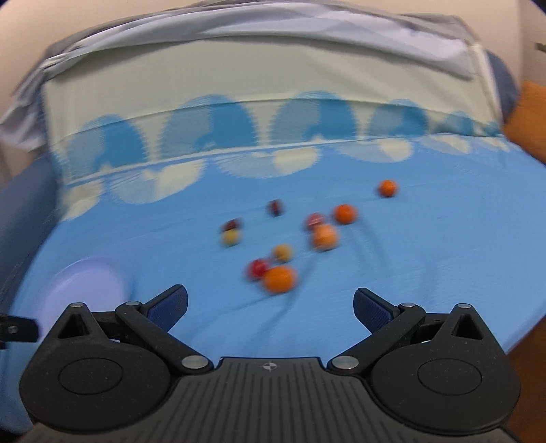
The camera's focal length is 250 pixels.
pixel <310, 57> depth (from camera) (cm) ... 58
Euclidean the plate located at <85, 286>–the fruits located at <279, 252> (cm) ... 33
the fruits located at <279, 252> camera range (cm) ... 37
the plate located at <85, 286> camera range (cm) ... 34
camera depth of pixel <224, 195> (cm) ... 53
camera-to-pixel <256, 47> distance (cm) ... 54
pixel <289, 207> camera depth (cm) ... 48
